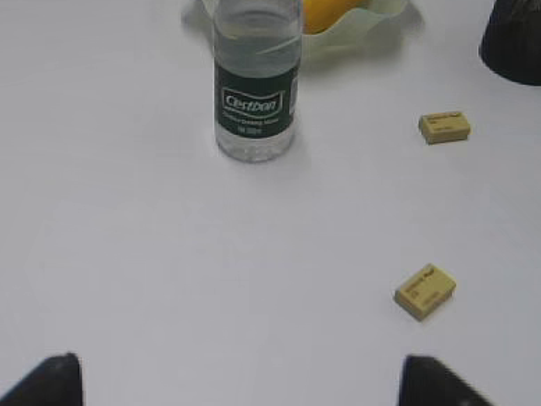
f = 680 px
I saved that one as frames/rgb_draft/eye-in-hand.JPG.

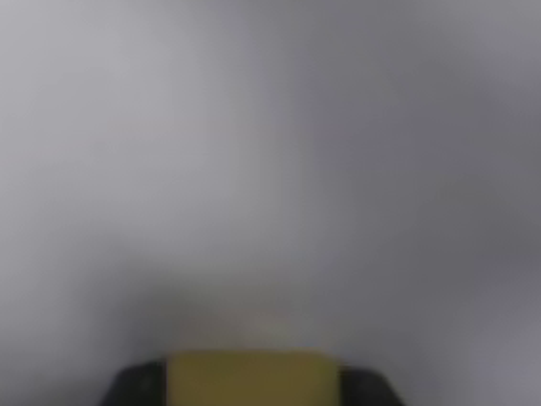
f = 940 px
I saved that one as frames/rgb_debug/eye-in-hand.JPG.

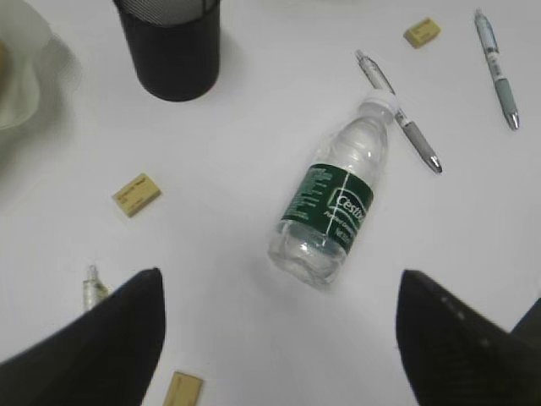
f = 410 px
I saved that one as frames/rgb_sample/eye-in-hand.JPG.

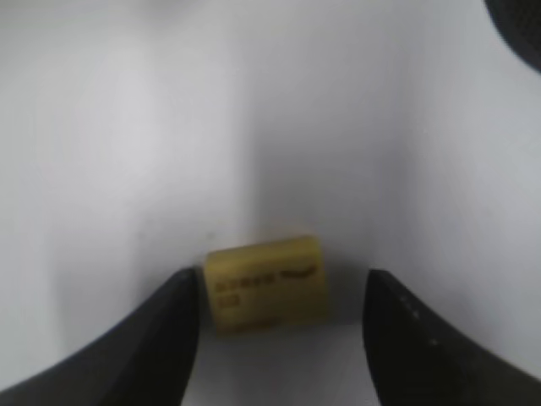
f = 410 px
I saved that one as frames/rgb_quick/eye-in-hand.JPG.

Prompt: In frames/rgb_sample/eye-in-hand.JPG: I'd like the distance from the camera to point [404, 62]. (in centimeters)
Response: 39.8 centimeters

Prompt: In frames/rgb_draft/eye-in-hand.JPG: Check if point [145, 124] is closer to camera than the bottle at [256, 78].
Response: no

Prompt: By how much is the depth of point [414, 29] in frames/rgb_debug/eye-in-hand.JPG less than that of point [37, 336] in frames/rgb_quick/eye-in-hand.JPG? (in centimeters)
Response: 2.8 centimeters

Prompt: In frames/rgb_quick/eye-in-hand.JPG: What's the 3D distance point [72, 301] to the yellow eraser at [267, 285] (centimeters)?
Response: 6.4 centimeters

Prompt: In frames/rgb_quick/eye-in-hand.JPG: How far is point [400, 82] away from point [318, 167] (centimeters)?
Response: 3.4 centimeters

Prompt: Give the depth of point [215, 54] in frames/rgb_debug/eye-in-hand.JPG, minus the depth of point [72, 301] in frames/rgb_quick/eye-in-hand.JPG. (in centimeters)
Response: -2.5 centimeters

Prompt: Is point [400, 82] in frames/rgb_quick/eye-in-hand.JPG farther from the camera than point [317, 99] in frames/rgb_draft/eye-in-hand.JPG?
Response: no

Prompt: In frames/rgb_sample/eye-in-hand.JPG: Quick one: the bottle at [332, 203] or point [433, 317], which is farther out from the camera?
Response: the bottle at [332, 203]

